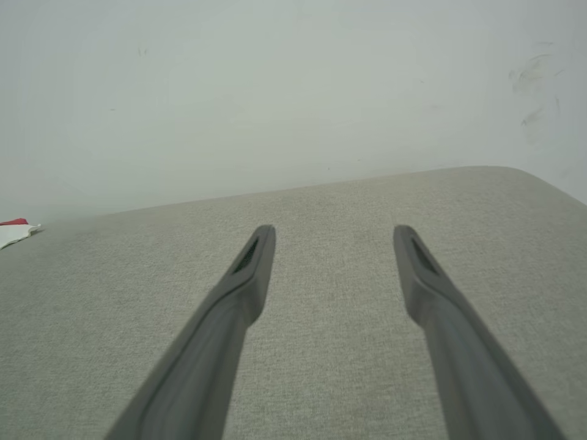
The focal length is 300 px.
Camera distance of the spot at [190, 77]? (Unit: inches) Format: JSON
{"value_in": 23.5}
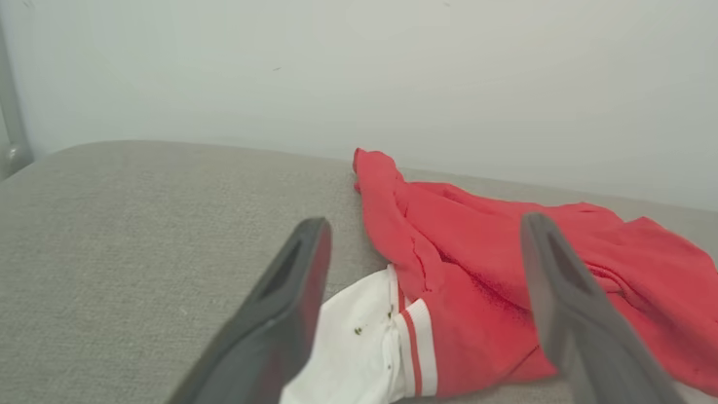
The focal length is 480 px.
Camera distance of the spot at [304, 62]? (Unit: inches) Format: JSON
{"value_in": 25.4}
